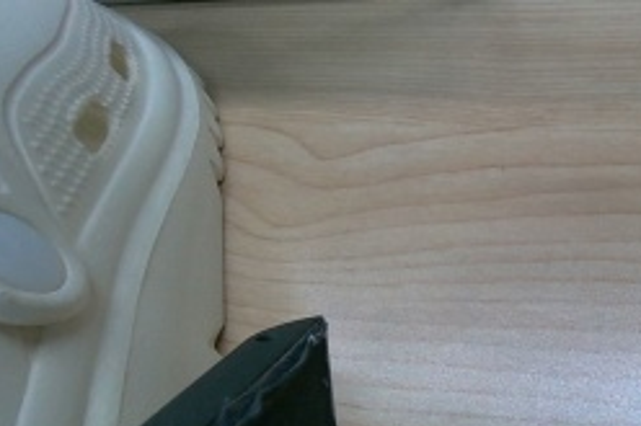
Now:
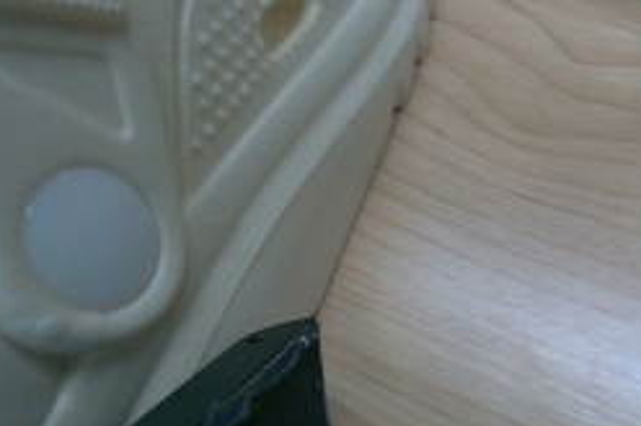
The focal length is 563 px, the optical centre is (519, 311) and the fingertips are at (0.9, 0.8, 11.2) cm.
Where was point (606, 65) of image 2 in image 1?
[344, 156]
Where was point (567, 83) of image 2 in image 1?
[314, 179]
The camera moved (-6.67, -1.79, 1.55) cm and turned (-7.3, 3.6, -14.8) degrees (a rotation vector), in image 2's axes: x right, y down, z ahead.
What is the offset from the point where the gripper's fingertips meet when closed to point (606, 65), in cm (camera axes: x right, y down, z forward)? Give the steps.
Same point in image 1: (344, 156)
Lens distortion: small
Without the rotation = (344, 156) rotated by (7.3, -3.6, 14.8) degrees = (354, 24)
Disparity in x = 354 - 606 = -252 px
Pixels from centre = 354 - 519 = -165 px
Depth = (focal length × move right - pixels from centre × move ahead) / disparity = (563 × (-6.67) - (-165) × 1.55) / (-252) = (-3755.21 - (-255.75)) / (-252) = -3499.46 / (-252) = 13.9 cm
Right of the camera = (x - centre x) × depth / focal length = (606 - 519) × 13.9 / 563 = 2.1 cm
Down from the camera = (y - centre y) × depth / focal length = (65 - 311) × 13.9 / 563 = -6.1 cm
From the fingertips = (right, down, depth) - fingertips = (2.1, -6.1, 13.9) - (0.9, 0.8, 11.2) = (1.2, -6.9, 2.7) cm
Between the fingers? no
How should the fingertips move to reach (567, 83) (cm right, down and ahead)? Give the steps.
Same point in image 1: (314, 179)
Lens distortion: small
Without the rotation = (314, 179) rotated by (7.3, -3.6, 14.8) degrees = (316, 40)
Disparity in x = 316 - 567 = -251 px
Pixels from centre = 316 - 519 = -203 px
Depth = (focal length × move right - pixels from centre × move ahead) / disparity = (563 × (-6.67) - (-203) × 1.55) / (-251) = (-3755.21 - (-314.65)) / (-251) = -3440.56 / (-251) = 13.7 cm
Right of the camera = (x - centre x) × depth / focal length = (567 - 519) × 13.7 / 563 = 1.2 cm
Down from the camera = (y - centre y) × depth / focal length = (83 - 311) × 13.7 / 563 = -5.5 cm
From the fingertips = (right, down, depth) - fingertips = (1.2, -5.5, 13.7) - (0.9, 0.8, 11.2) = (0.3, -6.3, 2.5) cm
Between the fingers? no
